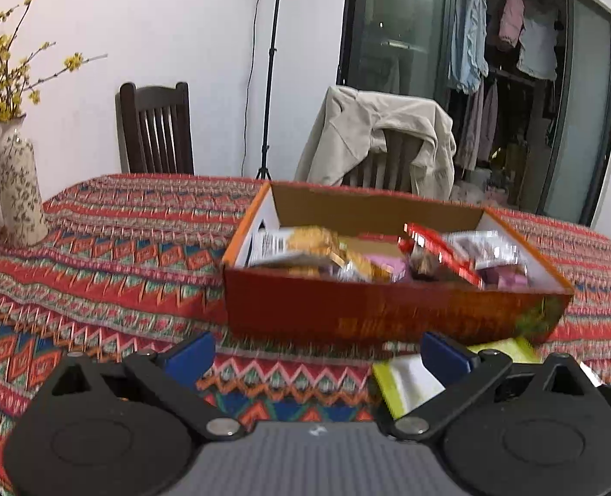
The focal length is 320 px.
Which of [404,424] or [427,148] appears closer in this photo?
[404,424]

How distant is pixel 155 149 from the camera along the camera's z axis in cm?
89.7

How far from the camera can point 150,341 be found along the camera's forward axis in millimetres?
243

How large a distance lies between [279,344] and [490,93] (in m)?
3.38

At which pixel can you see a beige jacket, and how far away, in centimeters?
(378,135), 112.5 centimeters

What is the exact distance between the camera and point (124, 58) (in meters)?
0.66

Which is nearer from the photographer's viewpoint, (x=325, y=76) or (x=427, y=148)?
(x=427, y=148)

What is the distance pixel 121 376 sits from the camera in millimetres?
79

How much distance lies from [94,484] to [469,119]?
3.43 meters

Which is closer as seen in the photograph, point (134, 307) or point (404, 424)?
point (404, 424)

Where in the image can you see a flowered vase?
[17,189]

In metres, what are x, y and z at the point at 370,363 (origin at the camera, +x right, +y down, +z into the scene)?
(0.052, 0.093, 0.246)

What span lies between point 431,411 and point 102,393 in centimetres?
8.0

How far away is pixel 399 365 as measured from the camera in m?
0.22

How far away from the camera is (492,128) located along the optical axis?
2.70 metres

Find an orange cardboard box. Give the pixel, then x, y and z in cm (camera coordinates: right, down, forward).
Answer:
[391,307], at (6.5, 4.5, 23.9)

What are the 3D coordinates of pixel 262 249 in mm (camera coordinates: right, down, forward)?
(-36, 2, 272)

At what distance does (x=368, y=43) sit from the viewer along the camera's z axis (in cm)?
169.5

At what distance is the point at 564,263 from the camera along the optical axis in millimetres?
445

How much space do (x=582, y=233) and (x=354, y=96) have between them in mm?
884
